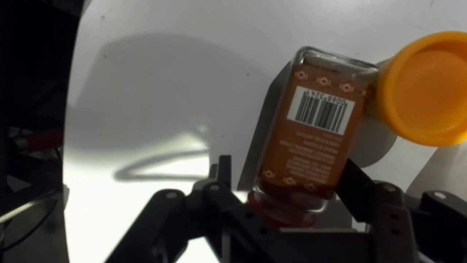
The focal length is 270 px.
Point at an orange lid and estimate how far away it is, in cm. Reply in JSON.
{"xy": [422, 82], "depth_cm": 12.8}
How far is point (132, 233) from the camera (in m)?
0.092
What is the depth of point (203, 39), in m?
0.174
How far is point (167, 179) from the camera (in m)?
0.193
